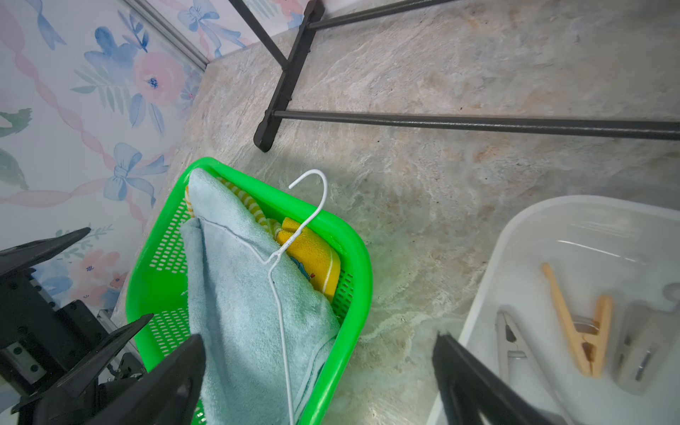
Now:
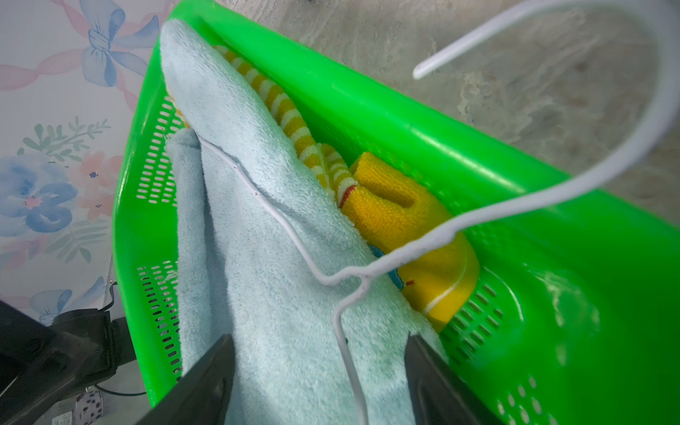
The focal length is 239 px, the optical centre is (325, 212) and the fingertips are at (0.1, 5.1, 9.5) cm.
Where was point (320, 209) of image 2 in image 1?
[264, 239]
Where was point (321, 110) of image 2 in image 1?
[267, 202]
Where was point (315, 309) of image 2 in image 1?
[263, 285]
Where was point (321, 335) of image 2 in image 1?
[267, 298]
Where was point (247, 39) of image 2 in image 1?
[232, 174]
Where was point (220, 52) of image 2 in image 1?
[219, 180]
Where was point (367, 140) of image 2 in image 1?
[287, 212]
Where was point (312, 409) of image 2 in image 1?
[264, 346]
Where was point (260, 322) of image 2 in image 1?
[236, 304]
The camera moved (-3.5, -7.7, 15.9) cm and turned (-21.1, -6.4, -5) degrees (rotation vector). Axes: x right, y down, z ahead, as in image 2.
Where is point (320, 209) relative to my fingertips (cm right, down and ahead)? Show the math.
Match in image 1: (264, 239)
Lens distortion: small
With the camera's turn undone = (264, 239) rotated by (21.1, 6.4, 5) degrees = (292, 146)
Parallax in y = 146 - 209 = -63 px
Pixels from centre = 146 - 212 = -66 px
Depth = (focal length * move down - pixels from centre * move ahead) / parallax = (239 * (-7.7) - (-66) * 15.9) / (-63) = (-1840.3 - (-1049.4)) / (-63) = -790.9 / (-63) = 12.6 cm
Right of the camera = (x - centre x) * depth / focal length = (320 - 325) * 12.6 / 239 = -0.3 cm
Down from the camera = (y - centre y) * depth / focal length = (209 - 212) * 12.6 / 239 = -0.2 cm
Offset = (right, down, depth) - fingertips = (-0.3, -0.2, 12.6) - (0.1, 5.1, 9.5) = (-0.4, -5.3, 3.1) cm
If I closed now, would that point be between the fingertips? no
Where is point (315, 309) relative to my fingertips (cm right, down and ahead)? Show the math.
Match in image 1: (263, 285)
Lens distortion: small
With the camera's turn undone = (263, 285) rotated by (21.1, 6.4, 5) degrees = (291, 190)
Parallax in y = 190 - 309 = -119 px
Pixels from centre = 190 - 212 = -22 px
Depth = (focal length * move down - pixels from centre * move ahead) / parallax = (239 * (-7.7) - (-22) * 15.9) / (-119) = (-1840.3 - (-349.8)) / (-119) = -1490.5 / (-119) = 12.5 cm
Right of the camera ≈ -0.5 cm
Down from the camera ≈ 4.7 cm
Offset = (right, down, depth) - fingertips = (-0.5, 4.7, 12.5) - (0.1, 5.1, 9.5) = (-0.6, -0.4, 3.0) cm
If I closed now, would that point be between the fingertips? no
